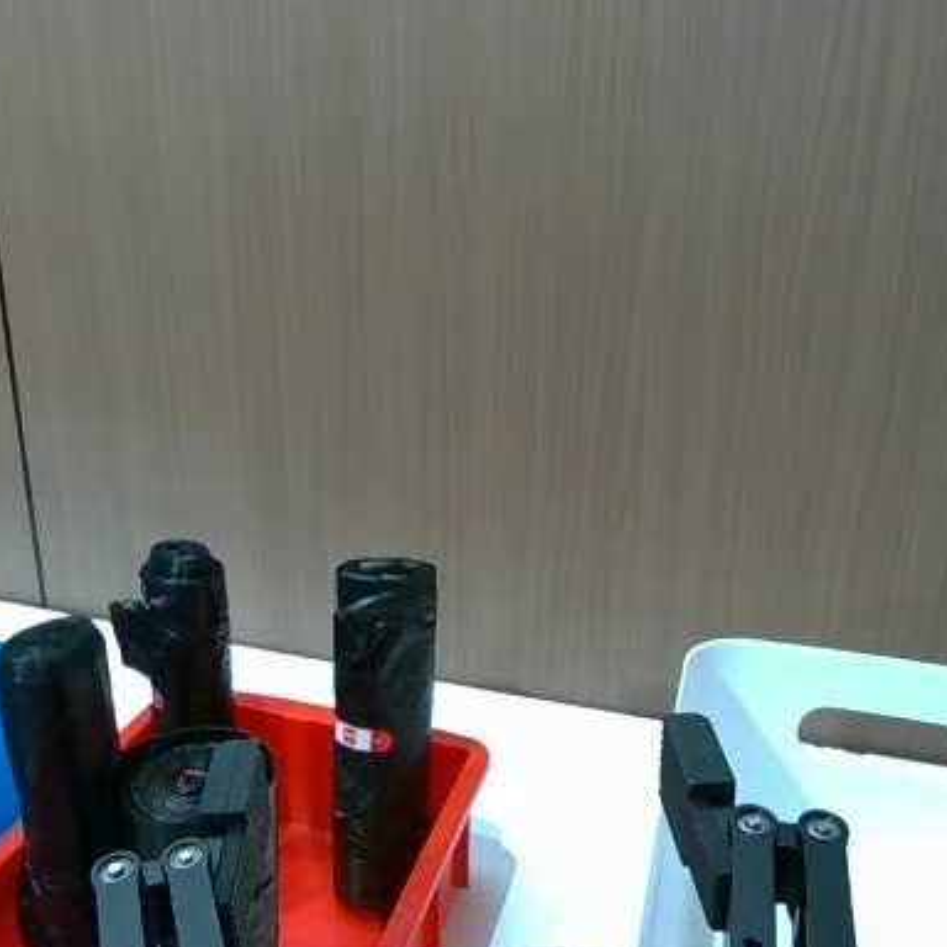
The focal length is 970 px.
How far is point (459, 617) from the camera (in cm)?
63.9
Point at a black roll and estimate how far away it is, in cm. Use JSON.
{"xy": [383, 625], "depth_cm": 41.6}
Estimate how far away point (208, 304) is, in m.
0.627
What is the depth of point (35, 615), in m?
0.737
